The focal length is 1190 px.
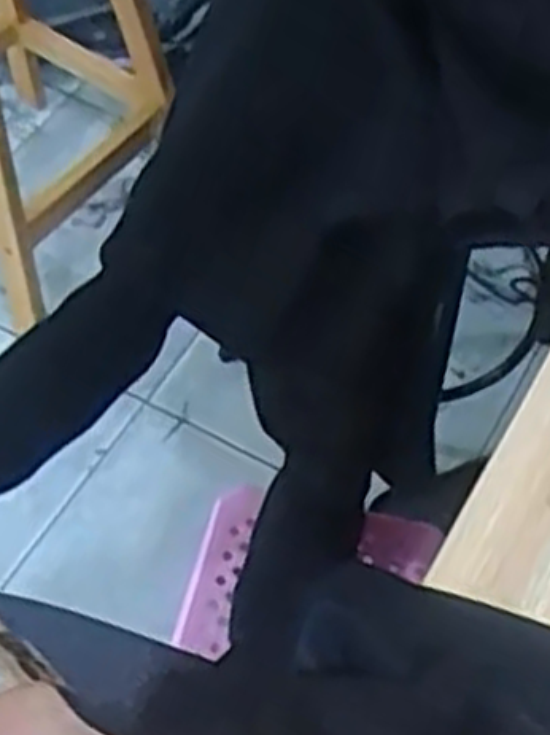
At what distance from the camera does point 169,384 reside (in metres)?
1.488

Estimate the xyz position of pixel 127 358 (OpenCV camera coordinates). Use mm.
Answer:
(-116, -7, 946)

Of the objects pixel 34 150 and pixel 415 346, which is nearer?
pixel 415 346

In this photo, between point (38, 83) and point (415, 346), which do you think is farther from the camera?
point (38, 83)

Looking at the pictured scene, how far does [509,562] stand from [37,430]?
1.933 feet

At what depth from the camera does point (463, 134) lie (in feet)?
2.181

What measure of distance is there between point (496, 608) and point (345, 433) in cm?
30.7

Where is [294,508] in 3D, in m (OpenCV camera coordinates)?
(0.018, 0.123, 1.038)

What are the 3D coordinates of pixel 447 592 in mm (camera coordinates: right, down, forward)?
(75, 98, 514)

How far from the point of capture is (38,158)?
1.692 meters

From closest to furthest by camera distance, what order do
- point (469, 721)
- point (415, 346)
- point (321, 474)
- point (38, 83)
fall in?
point (469, 721), point (415, 346), point (321, 474), point (38, 83)

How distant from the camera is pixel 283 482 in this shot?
1047 mm

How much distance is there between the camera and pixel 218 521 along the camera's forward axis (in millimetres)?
1107

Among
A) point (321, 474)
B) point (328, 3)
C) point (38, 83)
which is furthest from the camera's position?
point (38, 83)

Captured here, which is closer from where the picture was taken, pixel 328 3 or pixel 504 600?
pixel 504 600

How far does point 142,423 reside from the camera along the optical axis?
1451 millimetres

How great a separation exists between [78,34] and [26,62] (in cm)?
13.9

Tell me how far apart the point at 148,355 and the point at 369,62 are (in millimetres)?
363

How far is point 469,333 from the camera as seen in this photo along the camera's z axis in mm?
1588

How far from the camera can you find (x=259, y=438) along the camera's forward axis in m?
1.458

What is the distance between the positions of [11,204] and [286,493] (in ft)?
1.685

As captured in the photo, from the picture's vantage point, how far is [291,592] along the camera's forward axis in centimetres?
105.3
